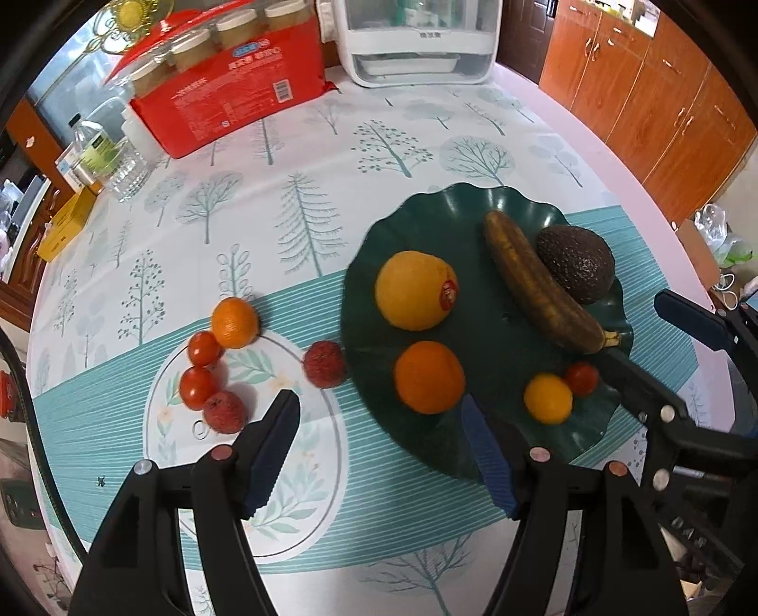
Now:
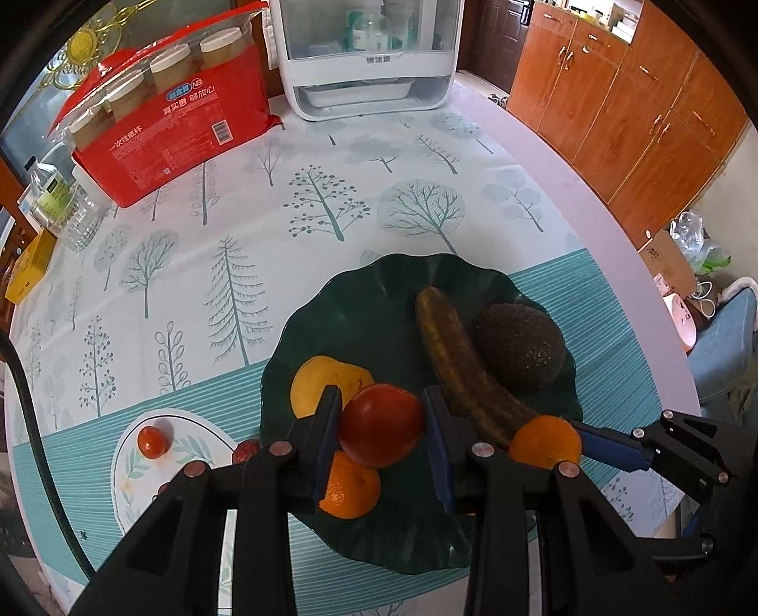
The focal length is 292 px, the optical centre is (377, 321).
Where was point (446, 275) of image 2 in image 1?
[507, 204]
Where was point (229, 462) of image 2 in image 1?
[295, 372]
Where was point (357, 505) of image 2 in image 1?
[442, 394]
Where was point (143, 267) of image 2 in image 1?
[204, 202]
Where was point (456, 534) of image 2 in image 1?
[532, 442]
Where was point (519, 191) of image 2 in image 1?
[559, 153]
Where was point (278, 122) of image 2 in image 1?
[334, 87]
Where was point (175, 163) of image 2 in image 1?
[234, 116]
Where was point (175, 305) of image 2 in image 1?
[240, 229]
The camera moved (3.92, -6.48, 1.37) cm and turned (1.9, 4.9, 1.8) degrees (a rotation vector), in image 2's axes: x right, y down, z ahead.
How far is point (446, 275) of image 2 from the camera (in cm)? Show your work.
Match in image 1: (507, 204)
Lens distortion: too large to triangulate
Estimated depth ≈ 23.2 cm
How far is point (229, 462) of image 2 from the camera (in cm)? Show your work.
Match in image 1: (295, 372)
Lens distortion: too large to triangulate
Estimated depth ≈ 19.3 cm
